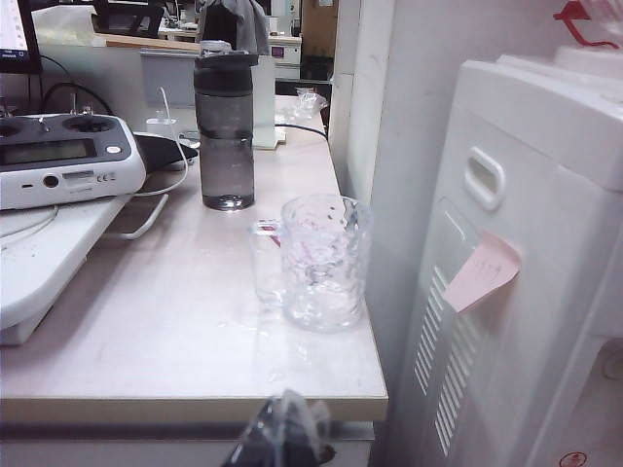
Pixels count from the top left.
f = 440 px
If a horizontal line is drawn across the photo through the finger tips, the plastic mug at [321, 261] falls above it.
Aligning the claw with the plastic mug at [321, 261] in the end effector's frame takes 9 mm right and 106 mm down.
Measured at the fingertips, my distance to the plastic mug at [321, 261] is 252 mm.
